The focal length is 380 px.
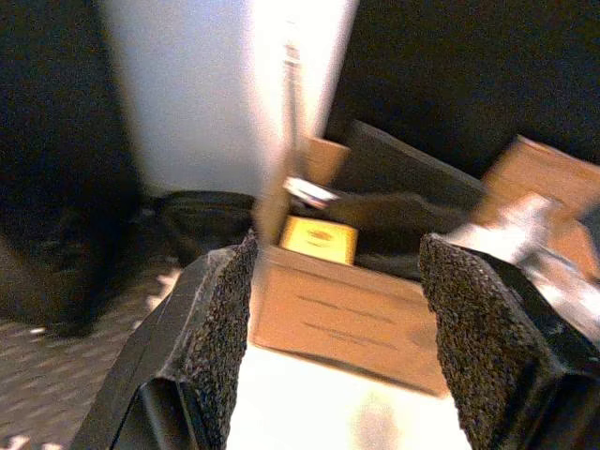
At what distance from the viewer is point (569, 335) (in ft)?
0.209

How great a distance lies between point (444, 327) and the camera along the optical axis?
9.2cm

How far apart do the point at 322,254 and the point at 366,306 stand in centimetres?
10.8

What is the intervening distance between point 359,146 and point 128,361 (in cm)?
55.6

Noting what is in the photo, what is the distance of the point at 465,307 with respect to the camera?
3.22 inches

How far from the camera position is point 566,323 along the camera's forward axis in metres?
0.066

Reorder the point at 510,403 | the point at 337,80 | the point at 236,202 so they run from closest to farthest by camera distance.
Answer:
the point at 510,403
the point at 337,80
the point at 236,202

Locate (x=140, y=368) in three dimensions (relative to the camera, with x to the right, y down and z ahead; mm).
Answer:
(-27, 25, 62)

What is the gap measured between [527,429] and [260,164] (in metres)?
0.840

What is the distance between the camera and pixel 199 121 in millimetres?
824

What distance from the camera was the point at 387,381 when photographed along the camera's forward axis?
81.7 cm

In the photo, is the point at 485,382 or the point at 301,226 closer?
the point at 485,382

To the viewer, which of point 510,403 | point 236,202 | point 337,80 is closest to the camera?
point 510,403

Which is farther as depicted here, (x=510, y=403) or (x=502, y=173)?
(x=502, y=173)

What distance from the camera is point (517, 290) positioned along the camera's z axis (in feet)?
0.236

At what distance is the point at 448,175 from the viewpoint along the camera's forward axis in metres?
0.581

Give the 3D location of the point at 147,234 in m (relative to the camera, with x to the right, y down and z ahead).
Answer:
(-0.371, 0.037, 0.911)

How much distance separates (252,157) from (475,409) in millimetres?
822

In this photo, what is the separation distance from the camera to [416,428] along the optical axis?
774 millimetres

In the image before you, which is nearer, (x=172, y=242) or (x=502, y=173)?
(x=502, y=173)

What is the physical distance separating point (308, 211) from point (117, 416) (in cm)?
56.0

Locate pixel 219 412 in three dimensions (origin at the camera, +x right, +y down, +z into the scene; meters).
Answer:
(-0.016, 0.039, 0.075)

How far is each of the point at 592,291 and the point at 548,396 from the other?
490mm
